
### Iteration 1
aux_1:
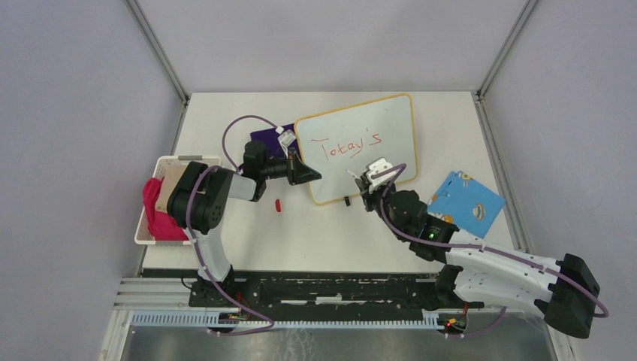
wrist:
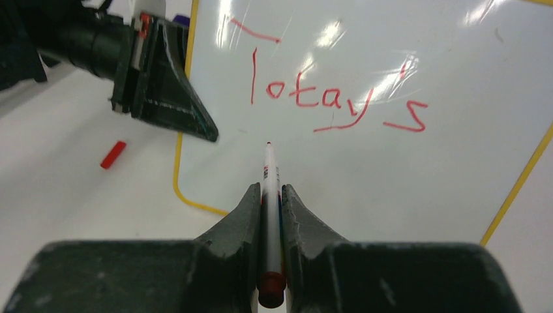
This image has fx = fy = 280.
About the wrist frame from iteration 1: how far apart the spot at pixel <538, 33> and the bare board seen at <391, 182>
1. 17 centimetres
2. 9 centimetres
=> 1. 17 centimetres

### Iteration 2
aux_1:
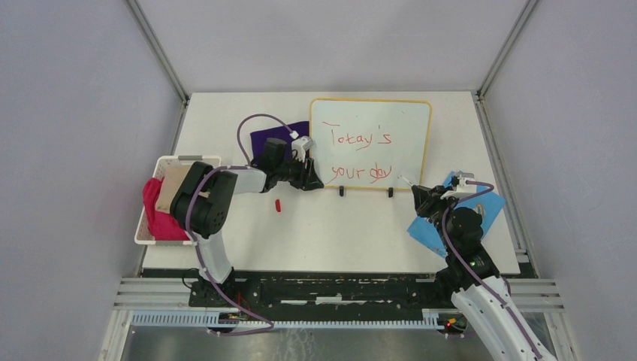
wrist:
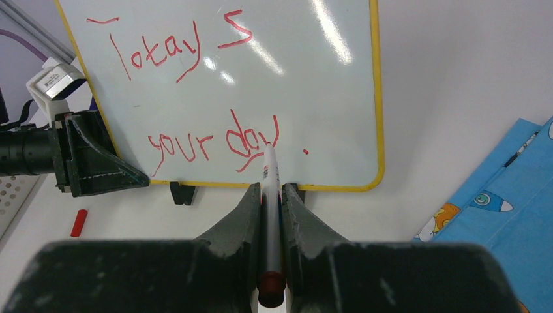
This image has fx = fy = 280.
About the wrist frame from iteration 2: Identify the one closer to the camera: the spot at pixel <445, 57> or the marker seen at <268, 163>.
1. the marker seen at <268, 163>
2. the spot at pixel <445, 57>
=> 1. the marker seen at <268, 163>
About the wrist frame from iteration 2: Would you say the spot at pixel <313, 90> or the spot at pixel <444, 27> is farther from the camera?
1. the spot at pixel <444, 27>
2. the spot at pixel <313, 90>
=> 1. the spot at pixel <444, 27>
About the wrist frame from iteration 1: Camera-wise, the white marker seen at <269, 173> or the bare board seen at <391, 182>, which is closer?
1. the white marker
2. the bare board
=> 1. the white marker
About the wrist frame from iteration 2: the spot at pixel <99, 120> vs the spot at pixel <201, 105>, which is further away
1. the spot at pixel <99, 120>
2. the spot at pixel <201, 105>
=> 1. the spot at pixel <99, 120>
